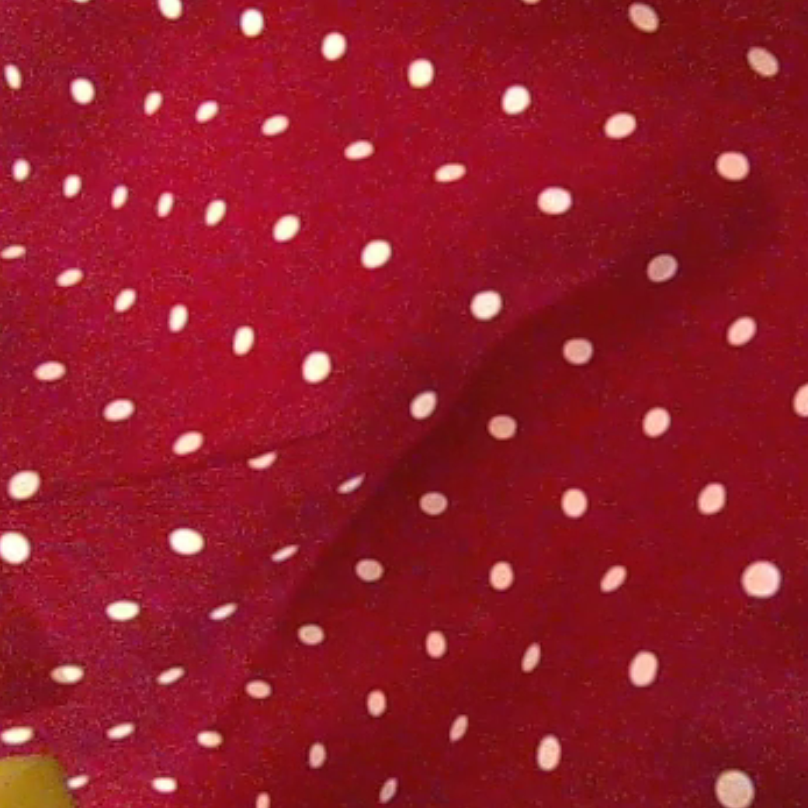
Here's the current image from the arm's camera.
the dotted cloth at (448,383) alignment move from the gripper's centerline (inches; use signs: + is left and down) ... (0.4, -1.1)
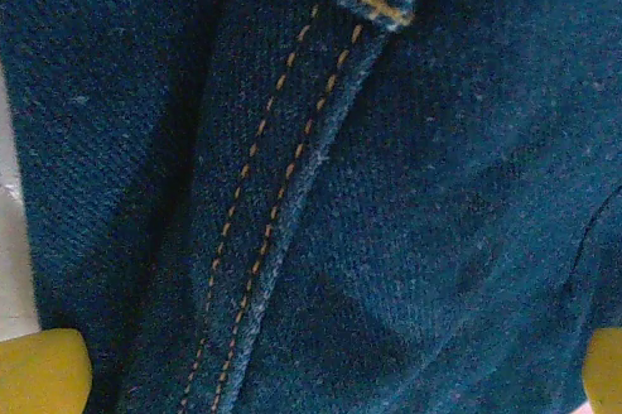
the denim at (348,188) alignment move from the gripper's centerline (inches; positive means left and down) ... (-0.1, -1.4)
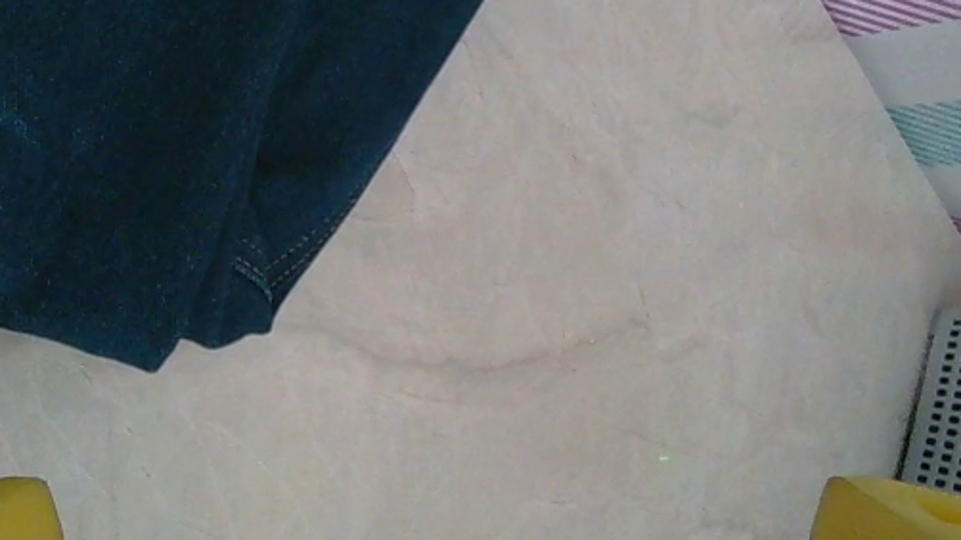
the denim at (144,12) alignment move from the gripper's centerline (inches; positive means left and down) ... (2.6, -1.7)
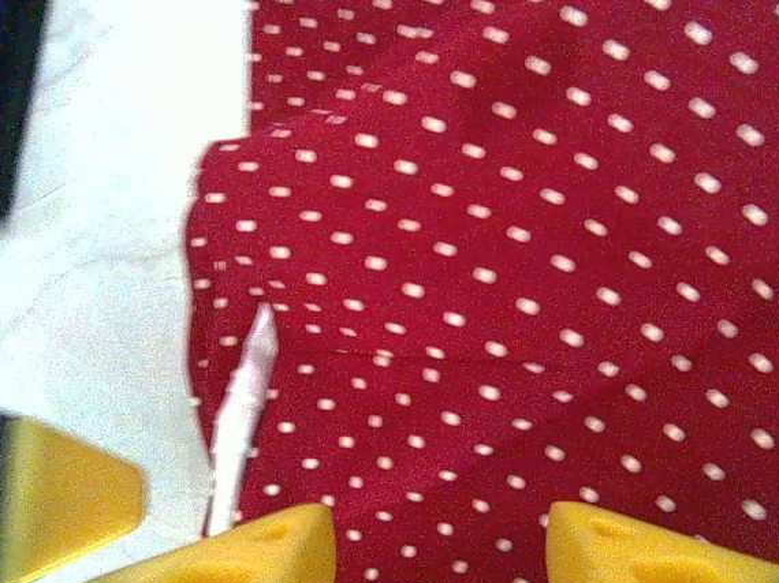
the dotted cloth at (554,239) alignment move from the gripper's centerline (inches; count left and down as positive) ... (-1.1, -1.4)
